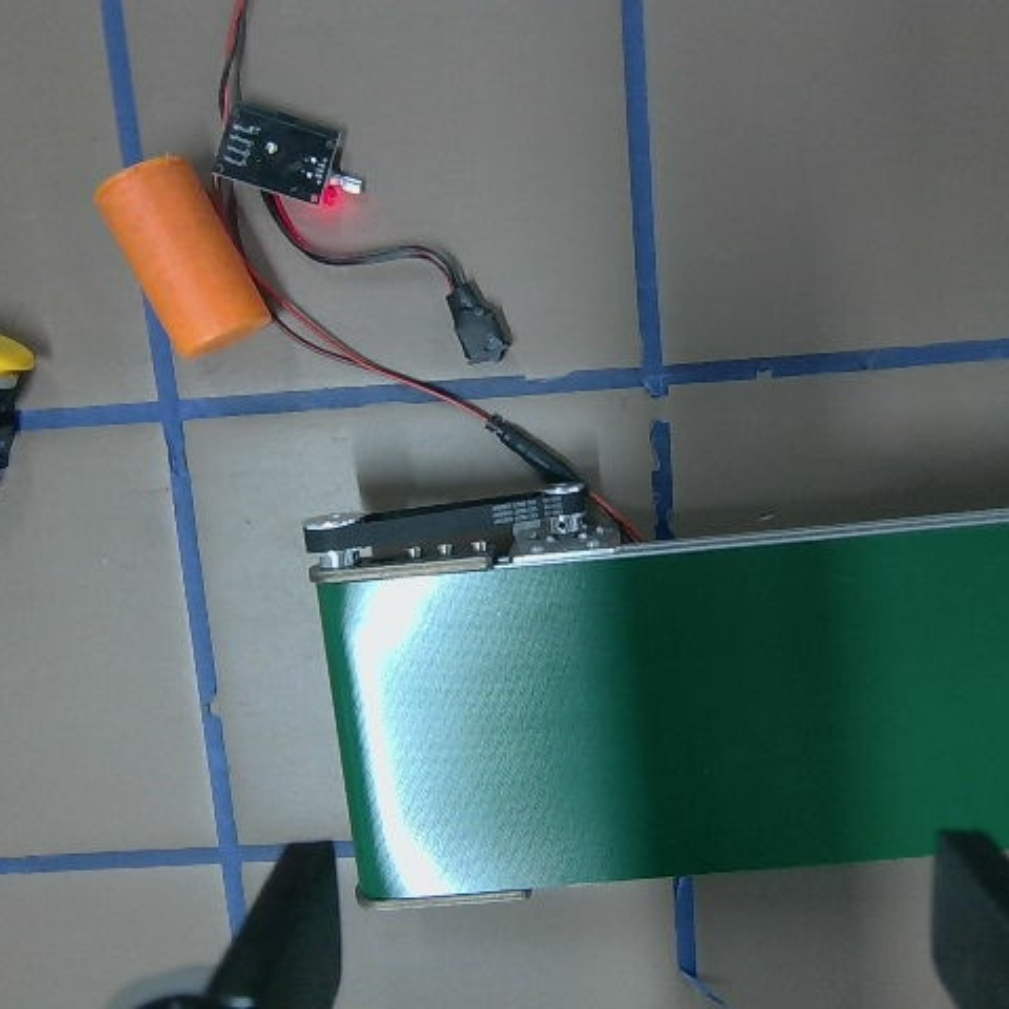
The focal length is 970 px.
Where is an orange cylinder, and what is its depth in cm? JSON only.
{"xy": [156, 209], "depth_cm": 43.7}
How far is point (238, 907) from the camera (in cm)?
53.3
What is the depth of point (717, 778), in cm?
43.4
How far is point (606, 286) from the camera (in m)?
0.470
